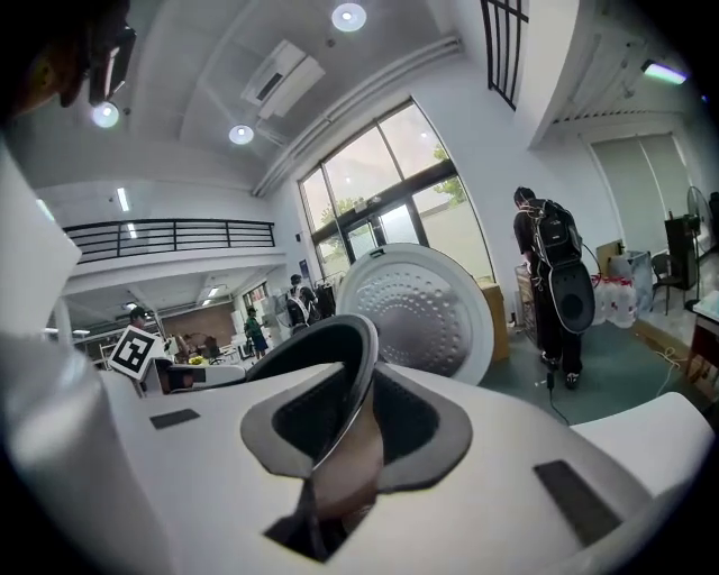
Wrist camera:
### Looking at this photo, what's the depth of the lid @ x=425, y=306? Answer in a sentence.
Along the camera's viewing axis, the lid @ x=425, y=306 is 0.23 m out.

